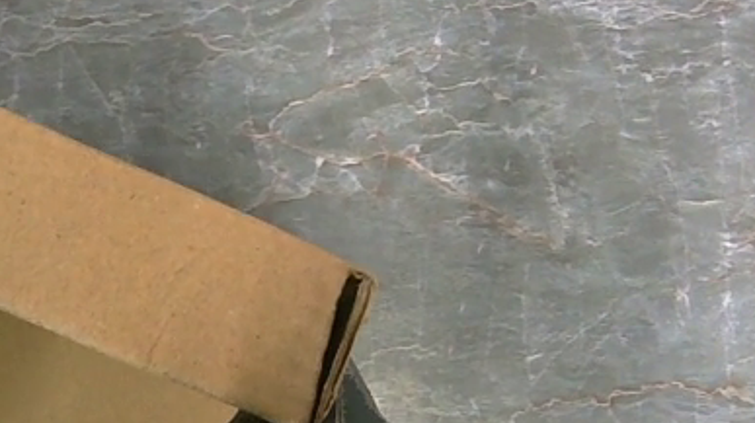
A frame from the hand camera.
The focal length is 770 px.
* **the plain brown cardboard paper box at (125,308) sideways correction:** 1 in left
